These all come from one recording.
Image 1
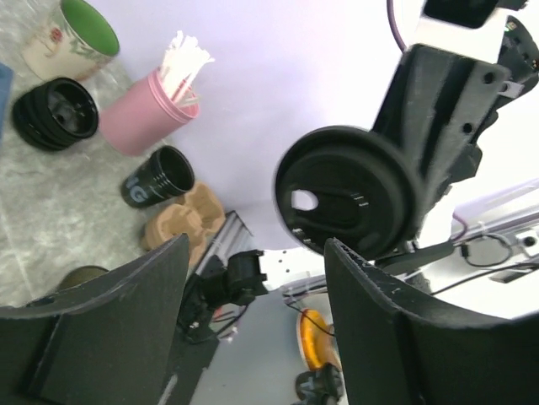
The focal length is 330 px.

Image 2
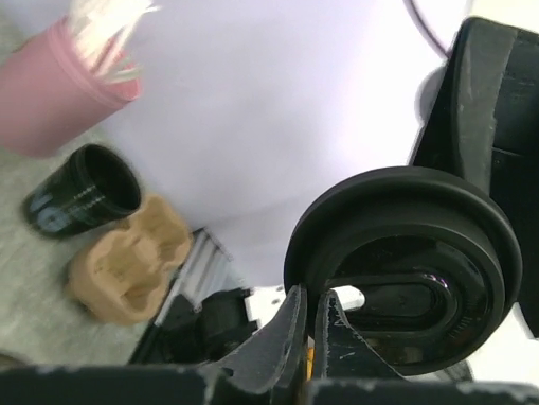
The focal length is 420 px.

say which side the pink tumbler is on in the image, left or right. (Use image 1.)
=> Left.
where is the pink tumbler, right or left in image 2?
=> Left.
